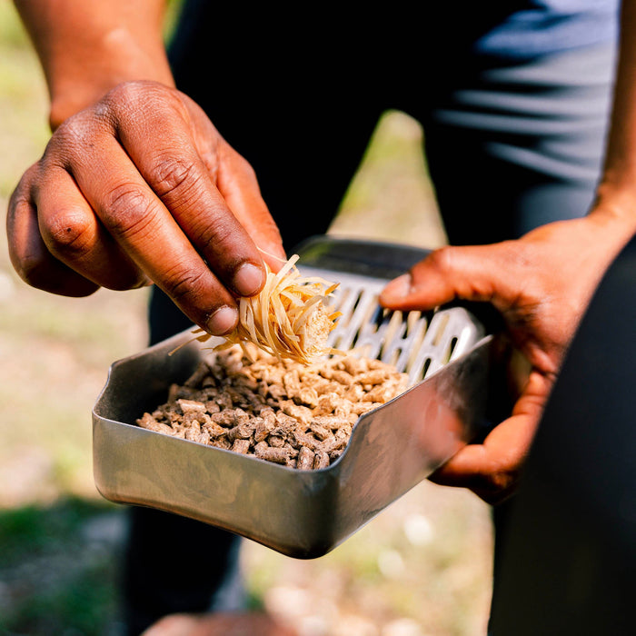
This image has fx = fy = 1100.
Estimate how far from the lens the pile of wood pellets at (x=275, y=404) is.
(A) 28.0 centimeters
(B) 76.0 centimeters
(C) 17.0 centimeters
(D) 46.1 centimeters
(D) 46.1 centimeters
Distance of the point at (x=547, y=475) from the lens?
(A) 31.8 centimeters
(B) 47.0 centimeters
(A) 31.8 centimeters
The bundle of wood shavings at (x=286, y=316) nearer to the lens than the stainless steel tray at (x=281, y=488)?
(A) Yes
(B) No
(B) No
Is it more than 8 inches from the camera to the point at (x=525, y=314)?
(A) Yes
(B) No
(A) Yes
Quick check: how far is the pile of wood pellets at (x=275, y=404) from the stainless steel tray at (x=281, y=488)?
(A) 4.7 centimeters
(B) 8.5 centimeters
(B) 8.5 centimeters
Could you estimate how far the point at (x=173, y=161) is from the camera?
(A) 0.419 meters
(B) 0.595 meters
(A) 0.419 meters
